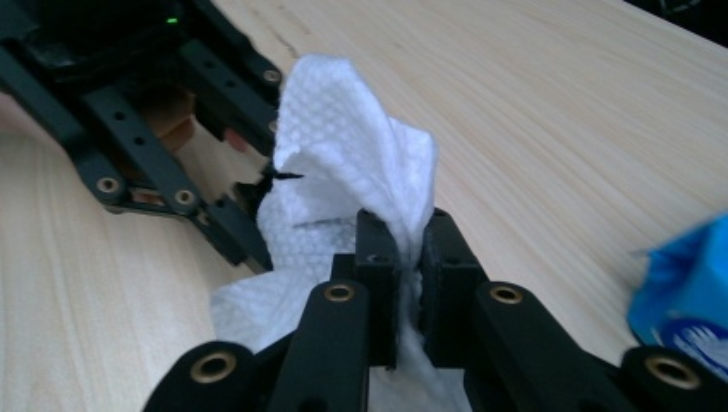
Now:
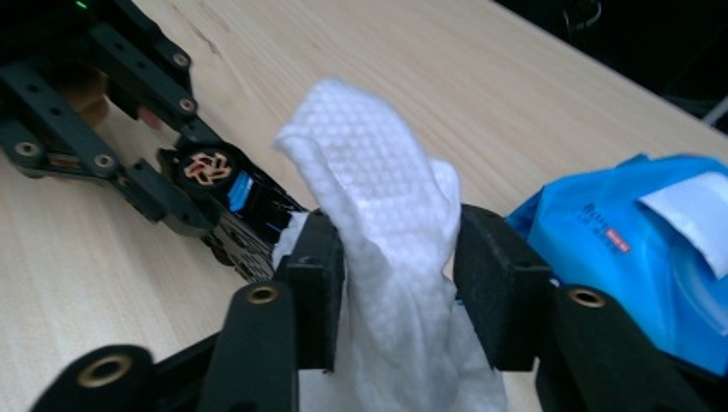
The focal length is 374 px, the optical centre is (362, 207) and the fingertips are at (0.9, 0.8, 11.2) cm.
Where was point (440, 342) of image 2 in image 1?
out of view
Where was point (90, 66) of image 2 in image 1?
[178, 86]
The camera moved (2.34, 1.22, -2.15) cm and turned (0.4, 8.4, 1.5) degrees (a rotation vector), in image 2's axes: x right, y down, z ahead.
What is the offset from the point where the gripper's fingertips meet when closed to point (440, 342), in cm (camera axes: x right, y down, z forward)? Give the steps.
Match in image 1: out of view, so can't triangulate
Depth by eye: about 9.2 cm
Right of the camera = (x - centre x) * depth / focal length = (440 - 362) * 9.2 / 374 = 1.9 cm
Down from the camera = (y - centre y) * depth / focal length = (342 - 207) * 9.2 / 374 = 3.3 cm
From the fingertips = (right, down, depth) - fingertips = (1.9, 3.3, 9.2) - (0.9, 0.8, 11.2) = (1.0, 2.5, -2.0) cm
Between the fingers? no
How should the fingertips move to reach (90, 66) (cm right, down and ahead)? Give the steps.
Match in image 1: (178, 86)
Lens distortion: small, but the parallax is too slight for a reliable depth
Depth by eye: about 18.0 cm
Right of the camera: about -13.3 cm
Down from the camera: about -6.9 cm
From the fingertips = (right, down, depth) - fingertips = (-13.3, -6.9, 18.0) - (0.9, 0.8, 11.2) = (-14.2, -7.7, 6.8) cm
Between the fingers? no
